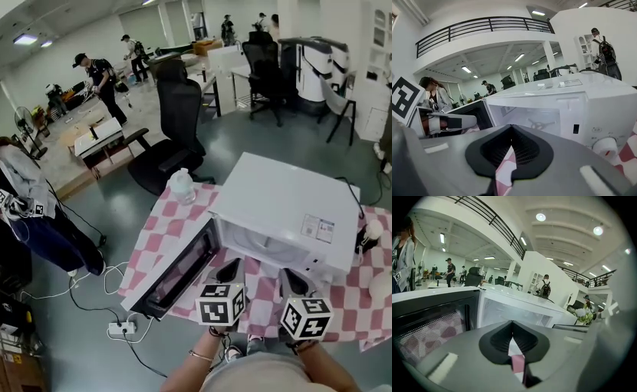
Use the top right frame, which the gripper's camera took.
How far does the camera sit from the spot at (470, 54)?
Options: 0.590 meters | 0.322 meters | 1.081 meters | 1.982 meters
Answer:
1.982 meters
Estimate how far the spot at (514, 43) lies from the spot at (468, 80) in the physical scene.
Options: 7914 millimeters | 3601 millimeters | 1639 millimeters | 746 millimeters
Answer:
3601 millimeters
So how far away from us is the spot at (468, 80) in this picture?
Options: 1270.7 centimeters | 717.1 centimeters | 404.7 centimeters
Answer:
404.7 centimeters
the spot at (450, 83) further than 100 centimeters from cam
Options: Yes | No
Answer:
Yes
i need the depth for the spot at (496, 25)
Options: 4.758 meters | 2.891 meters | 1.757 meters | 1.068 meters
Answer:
1.757 meters
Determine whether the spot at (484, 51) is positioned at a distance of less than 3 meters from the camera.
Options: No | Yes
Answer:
Yes
